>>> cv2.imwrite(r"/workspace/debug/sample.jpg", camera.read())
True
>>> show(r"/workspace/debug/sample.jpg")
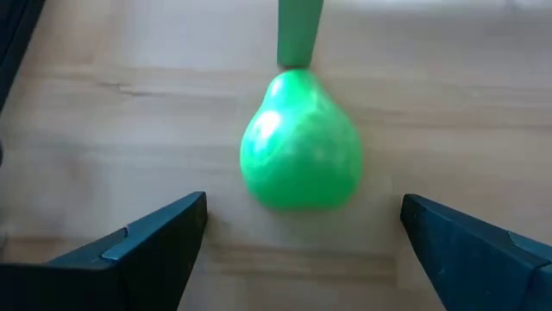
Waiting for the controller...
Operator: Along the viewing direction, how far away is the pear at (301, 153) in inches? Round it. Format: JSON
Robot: {"result_in": 4}
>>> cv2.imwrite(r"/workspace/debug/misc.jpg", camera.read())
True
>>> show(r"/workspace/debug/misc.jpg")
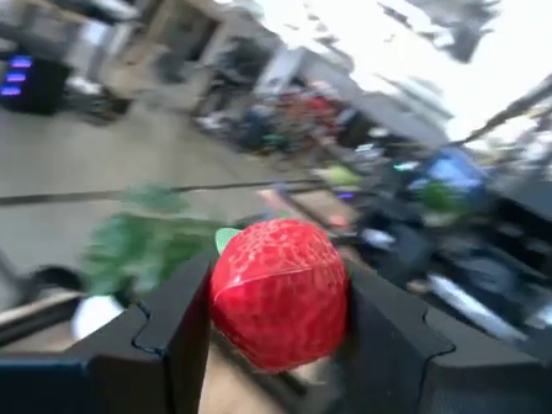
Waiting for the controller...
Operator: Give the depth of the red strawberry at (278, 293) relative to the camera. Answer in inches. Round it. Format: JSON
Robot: {"result_in": 3}
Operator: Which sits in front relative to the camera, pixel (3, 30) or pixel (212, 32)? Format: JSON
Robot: {"result": "pixel (3, 30)"}
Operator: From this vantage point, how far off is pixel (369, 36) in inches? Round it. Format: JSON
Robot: {"result_in": 186}
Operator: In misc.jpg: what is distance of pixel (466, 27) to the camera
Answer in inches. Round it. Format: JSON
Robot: {"result_in": 162}
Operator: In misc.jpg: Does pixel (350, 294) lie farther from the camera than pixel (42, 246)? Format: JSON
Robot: {"result": false}
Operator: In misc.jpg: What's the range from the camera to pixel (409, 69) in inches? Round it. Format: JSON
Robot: {"result_in": 186}
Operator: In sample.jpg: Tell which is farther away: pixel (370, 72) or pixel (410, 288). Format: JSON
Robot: {"result": "pixel (370, 72)"}
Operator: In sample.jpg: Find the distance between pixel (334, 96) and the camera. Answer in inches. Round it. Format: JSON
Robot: {"result_in": 5}
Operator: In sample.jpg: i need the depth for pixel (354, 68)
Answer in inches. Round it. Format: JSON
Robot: {"result_in": 5}
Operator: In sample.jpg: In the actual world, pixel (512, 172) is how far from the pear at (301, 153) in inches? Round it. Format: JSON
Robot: {"result_in": 4}
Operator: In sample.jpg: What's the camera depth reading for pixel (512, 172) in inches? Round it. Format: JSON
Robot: {"result_in": 4}
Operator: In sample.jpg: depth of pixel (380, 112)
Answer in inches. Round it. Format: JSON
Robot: {"result_in": 5}
